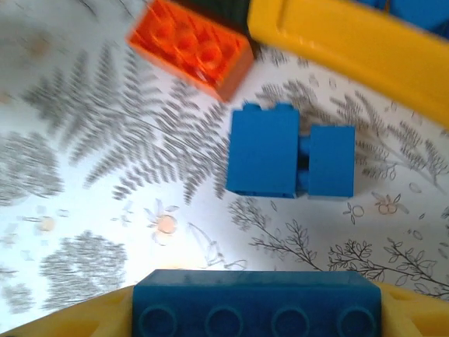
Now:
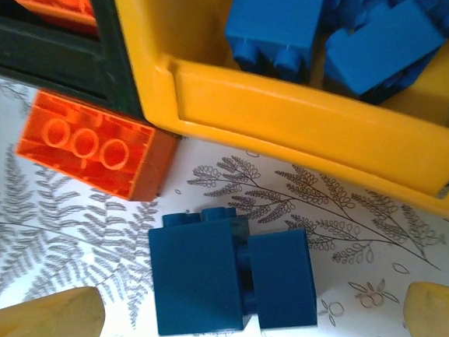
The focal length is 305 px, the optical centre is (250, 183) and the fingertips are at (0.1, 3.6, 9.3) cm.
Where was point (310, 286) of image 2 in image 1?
[353, 168]
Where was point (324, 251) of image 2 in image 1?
[356, 166]
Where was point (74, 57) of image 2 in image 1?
out of view
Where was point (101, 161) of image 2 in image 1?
[195, 61]
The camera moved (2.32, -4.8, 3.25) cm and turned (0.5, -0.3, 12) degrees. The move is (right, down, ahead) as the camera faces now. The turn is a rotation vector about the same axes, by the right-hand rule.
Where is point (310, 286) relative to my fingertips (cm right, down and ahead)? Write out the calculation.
Same point in image 1: (353, 168)
Lens distortion: small
With the camera's turn undone = (353, 168) rotated by (-0.5, 0.3, -12) degrees = (350, 149)
Parallax in y = 149 - 286 = -137 px
Pixels from centre = 149 - 183 = -34 px
Depth = (focal length * move down - pixels from centre * move ahead) / parallax = (305 * (-4.8) - (-34) * 3.25) / (-137) = (-1464 - (-110.5)) / (-137) = -1353.5 / (-137) = 9.9 cm
Right of the camera = (x - centre x) * depth / focal length = (310 - 250) * 9.9 / 305 = 1.9 cm
Down from the camera = (y - centre y) * depth / focal length = (286 - 183) * 9.9 / 305 = 3.3 cm
Offset = (right, down, depth) - fingertips = (1.9, 3.3, 9.9) - (0.1, 3.6, 9.3) = (1.8, -0.3, 0.6) cm
If I closed now, would that point be between the fingertips? maybe
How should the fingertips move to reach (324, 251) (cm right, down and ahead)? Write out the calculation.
Same point in image 1: (356, 166)
Lens distortion: small
With the camera's turn undone = (356, 166) rotated by (-0.5, 0.3, -12) degrees = (352, 147)
Parallax in y = 147 - 251 = -104 px
Pixels from centre = 147 - 183 = -36 px
Depth = (focal length * move down - pixels from centre * move ahead) / parallax = (305 * (-4.8) - (-36) * 3.25) / (-104) = (-1464 - (-117)) / (-104) = -1347 / (-104) = 13.0 cm
Right of the camera = (x - centre x) * depth / focal length = (324 - 250) * 13.0 / 305 = 3.2 cm
Down from the camera = (y - centre y) * depth / focal length = (251 - 183) * 13.0 / 305 = 2.9 cm
Offset = (right, down, depth) - fingertips = (3.2, 2.9, 13.0) - (0.1, 3.6, 9.3) = (3.1, -0.7, 3.7) cm
If I closed now, would that point be between the fingertips? no
